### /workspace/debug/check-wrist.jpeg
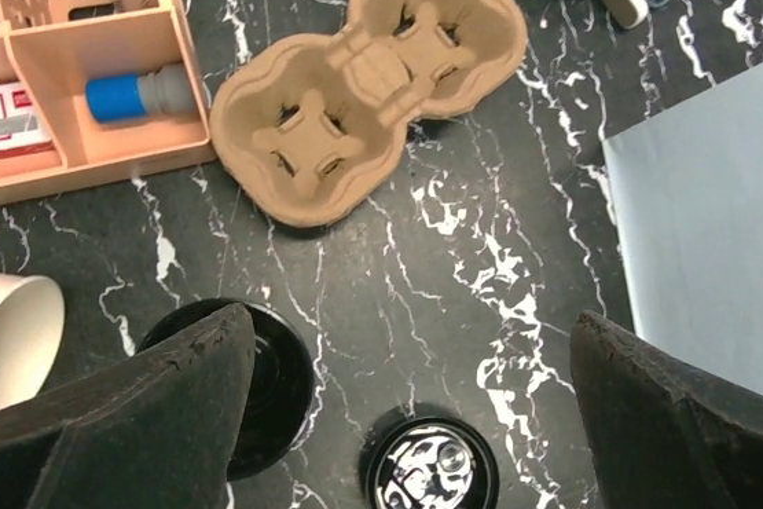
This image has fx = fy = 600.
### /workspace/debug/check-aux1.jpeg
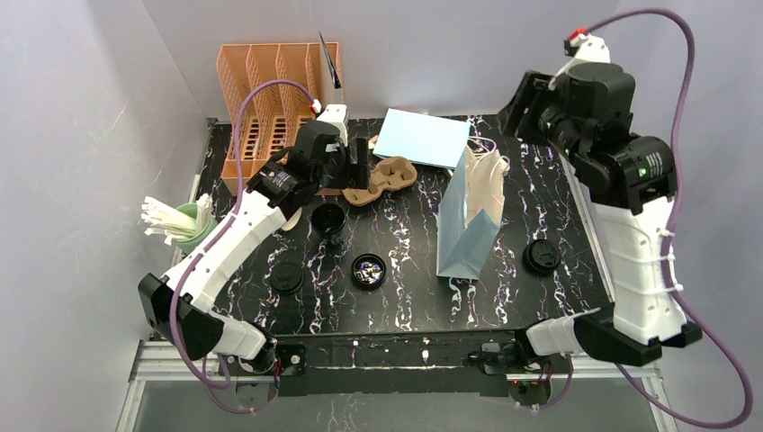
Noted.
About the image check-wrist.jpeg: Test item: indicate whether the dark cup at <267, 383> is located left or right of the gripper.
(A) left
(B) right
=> A
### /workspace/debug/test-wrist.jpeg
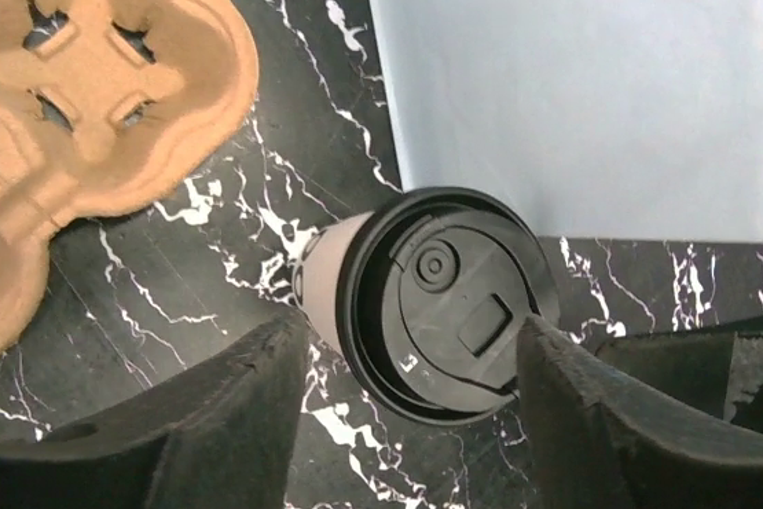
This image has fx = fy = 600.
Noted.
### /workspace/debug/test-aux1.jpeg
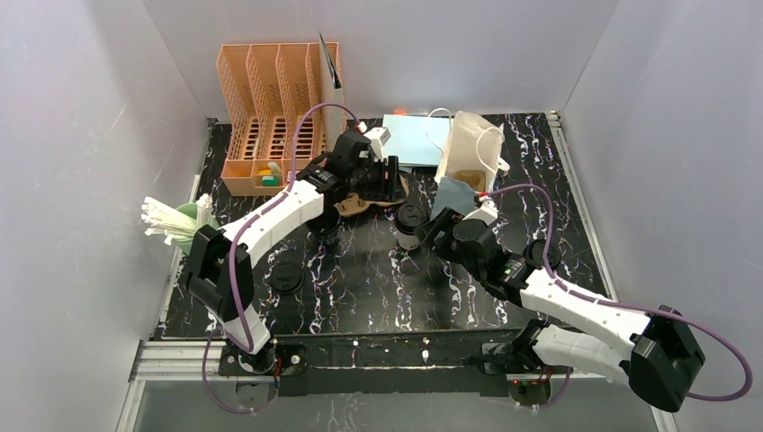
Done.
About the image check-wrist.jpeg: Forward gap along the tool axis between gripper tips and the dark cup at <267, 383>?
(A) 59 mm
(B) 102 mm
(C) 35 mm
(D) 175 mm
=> A
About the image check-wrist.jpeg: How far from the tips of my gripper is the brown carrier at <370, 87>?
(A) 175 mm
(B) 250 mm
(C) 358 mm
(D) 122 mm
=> B
